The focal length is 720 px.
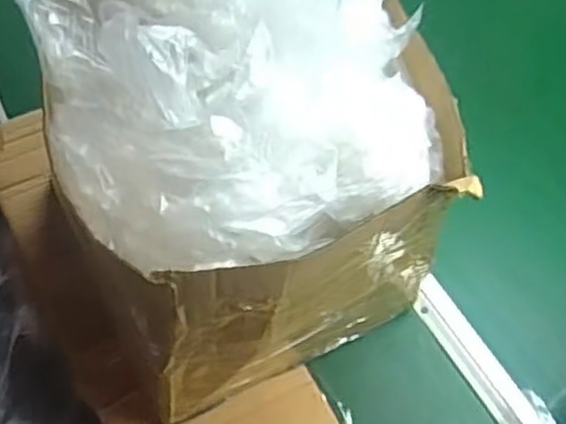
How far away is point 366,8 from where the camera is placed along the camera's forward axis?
609 millimetres

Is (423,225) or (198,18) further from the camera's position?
(423,225)

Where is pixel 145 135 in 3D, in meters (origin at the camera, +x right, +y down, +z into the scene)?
(-0.108, -0.060, 0.560)

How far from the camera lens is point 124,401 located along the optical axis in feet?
2.485

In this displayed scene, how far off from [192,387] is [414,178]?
10.77 inches

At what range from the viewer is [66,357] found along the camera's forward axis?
800 millimetres

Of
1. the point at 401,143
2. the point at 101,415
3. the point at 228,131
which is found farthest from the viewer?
the point at 101,415

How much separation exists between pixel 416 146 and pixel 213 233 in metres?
0.180

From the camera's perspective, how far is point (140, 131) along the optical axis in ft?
1.837

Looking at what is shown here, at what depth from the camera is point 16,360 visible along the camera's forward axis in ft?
2.628

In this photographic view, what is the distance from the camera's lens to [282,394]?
0.765 meters

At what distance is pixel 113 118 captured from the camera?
56.2 centimetres

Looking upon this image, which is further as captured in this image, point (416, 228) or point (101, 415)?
point (101, 415)

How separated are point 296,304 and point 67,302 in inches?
12.87

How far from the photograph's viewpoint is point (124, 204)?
1.891ft

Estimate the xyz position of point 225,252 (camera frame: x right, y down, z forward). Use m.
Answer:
(-0.046, 0.032, 0.570)

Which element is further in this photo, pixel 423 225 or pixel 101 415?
pixel 101 415

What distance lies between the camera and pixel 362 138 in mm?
606

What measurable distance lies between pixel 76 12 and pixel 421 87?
0.997 ft

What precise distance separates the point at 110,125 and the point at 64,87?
6.1 cm

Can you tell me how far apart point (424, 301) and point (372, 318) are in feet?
0.234

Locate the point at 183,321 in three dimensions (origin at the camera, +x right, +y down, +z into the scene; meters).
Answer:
(-0.079, 0.087, 0.568)

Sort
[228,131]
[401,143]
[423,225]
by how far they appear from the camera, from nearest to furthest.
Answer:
[228,131] → [401,143] → [423,225]
